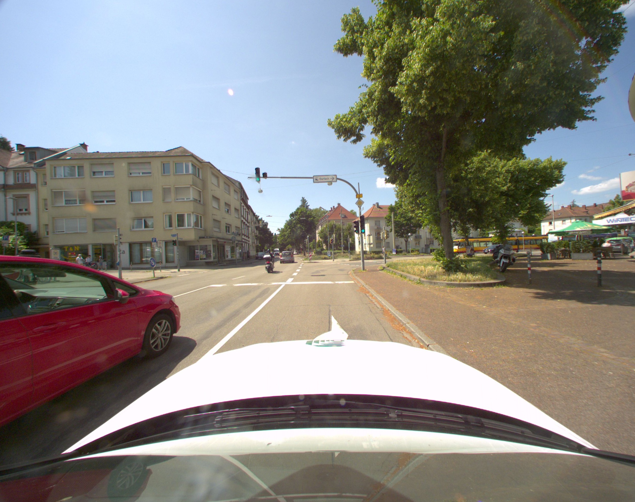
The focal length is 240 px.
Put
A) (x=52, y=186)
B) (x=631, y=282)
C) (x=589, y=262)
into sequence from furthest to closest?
(x=52, y=186), (x=589, y=262), (x=631, y=282)

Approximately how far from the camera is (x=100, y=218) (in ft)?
84.4

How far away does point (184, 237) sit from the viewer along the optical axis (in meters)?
26.0

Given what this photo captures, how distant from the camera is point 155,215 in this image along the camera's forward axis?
25924 millimetres

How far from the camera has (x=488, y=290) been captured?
6.80m

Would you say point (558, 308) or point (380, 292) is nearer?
point (558, 308)

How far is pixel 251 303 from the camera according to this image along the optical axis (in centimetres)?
685

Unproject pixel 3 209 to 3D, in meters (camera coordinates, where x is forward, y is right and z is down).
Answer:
(27.73, -37.19, -4.57)

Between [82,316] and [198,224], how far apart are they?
28.0 meters

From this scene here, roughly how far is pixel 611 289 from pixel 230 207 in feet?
124

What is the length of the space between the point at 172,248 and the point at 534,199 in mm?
38730

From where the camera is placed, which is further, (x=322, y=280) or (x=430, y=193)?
(x=322, y=280)

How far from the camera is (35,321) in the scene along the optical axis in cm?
205

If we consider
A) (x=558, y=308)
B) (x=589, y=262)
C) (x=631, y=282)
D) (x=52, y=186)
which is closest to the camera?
(x=558, y=308)

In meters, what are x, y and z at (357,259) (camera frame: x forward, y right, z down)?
(30.87, 4.55, 1.25)

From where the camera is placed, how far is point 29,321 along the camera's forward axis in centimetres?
201

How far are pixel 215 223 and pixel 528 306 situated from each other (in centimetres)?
3210

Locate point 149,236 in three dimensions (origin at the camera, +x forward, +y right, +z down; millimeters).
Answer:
(25861, -18806, -1390)

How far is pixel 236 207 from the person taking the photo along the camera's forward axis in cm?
3915

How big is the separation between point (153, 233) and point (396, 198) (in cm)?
2548

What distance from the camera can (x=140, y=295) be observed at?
10.9ft

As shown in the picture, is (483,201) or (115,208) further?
(115,208)

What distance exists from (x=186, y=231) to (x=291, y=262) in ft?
39.1
